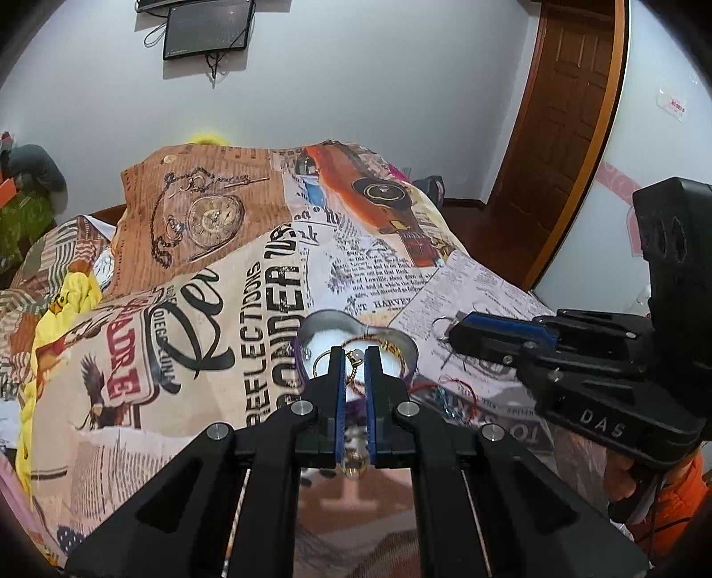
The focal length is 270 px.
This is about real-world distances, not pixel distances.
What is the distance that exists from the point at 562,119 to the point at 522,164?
0.510 meters

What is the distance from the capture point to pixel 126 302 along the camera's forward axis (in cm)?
30.5

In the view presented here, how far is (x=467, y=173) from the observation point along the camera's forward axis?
188.5 centimetres

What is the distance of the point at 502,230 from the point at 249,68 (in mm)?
2050

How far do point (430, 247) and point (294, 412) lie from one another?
0.370m

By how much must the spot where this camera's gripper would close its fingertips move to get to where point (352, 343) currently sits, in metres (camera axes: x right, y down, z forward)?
(-0.004, 0.014, 0.101)

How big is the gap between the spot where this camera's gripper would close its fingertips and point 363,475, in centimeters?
9.5

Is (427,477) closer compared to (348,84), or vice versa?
(427,477)

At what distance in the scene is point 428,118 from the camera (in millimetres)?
1451

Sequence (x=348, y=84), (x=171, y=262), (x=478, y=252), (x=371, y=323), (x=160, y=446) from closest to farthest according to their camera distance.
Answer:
(x=160, y=446) → (x=371, y=323) → (x=171, y=262) → (x=348, y=84) → (x=478, y=252)

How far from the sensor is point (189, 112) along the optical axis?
0.924 metres

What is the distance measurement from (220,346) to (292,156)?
0.684 meters

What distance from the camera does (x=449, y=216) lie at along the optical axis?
1939 mm

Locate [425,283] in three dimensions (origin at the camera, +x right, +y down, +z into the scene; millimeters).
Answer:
(88, -4, 344)

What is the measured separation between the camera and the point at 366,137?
141.4 centimetres

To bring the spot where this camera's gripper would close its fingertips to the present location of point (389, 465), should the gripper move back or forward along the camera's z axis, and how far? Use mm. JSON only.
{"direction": "back", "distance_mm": 64}

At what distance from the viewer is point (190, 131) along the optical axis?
39.03 inches

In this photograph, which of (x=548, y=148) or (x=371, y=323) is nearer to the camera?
(x=371, y=323)

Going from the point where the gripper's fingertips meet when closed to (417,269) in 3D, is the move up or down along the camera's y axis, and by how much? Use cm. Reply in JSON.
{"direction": "up", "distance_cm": 5.7}

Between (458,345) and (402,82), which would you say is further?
(402,82)

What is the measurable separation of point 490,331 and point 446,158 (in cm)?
193.5

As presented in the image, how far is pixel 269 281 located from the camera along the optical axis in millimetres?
291

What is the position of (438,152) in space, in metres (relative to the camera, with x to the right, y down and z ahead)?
(0.558, -0.921, 1.660)

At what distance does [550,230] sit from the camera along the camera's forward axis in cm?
152.4

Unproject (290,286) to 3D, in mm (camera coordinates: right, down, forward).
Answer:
(-74, 0, 300)

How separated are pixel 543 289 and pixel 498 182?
46.05 inches

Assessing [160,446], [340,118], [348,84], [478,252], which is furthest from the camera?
[478,252]
